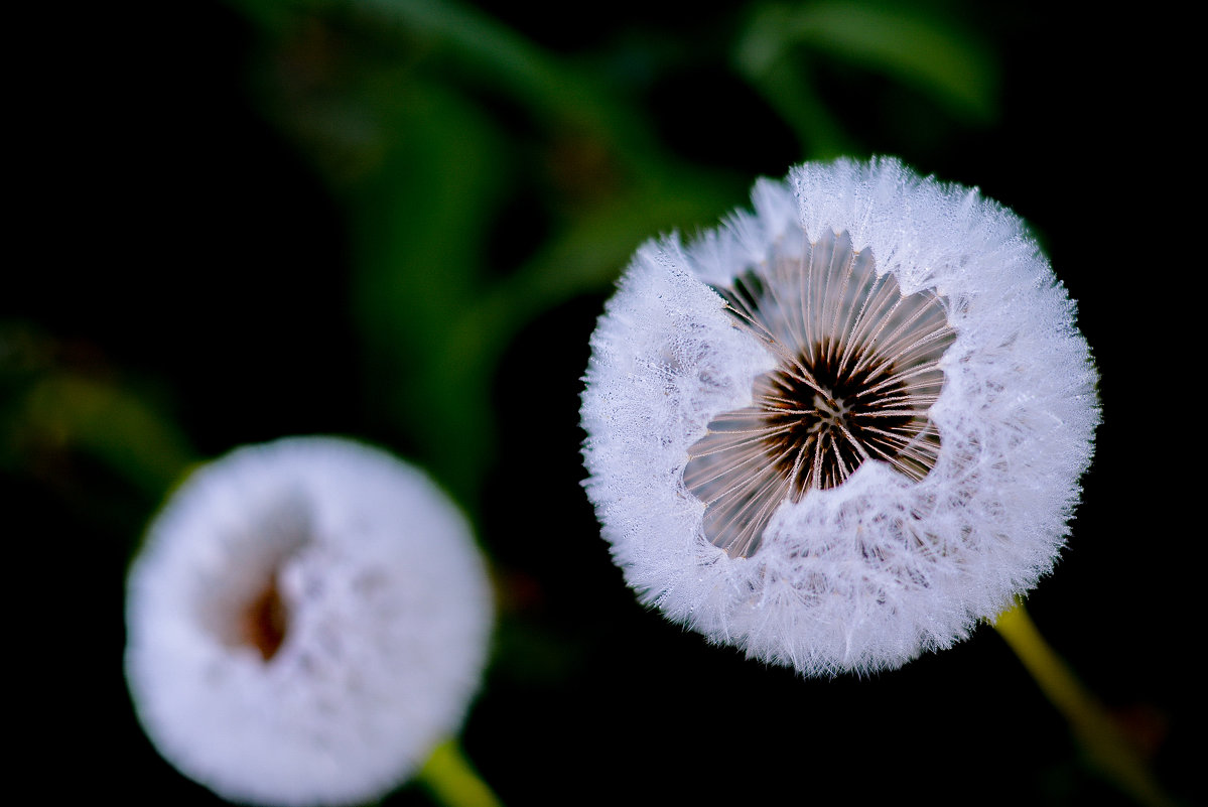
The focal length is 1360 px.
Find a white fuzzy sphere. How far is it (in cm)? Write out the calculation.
Pixel: (876, 519)
Endpoints: (605, 529), (1079, 333)
Apparent size = √((1079 − 605)² + (529 − 333)²) = 513 px
True size ≈ 4.0 cm
Distance = focal length × true size / apparent size = 1360 × 4.0 / 513 = 10.6 cm
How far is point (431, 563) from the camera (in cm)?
15.6
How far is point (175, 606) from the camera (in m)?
0.154
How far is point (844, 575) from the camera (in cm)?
10.5
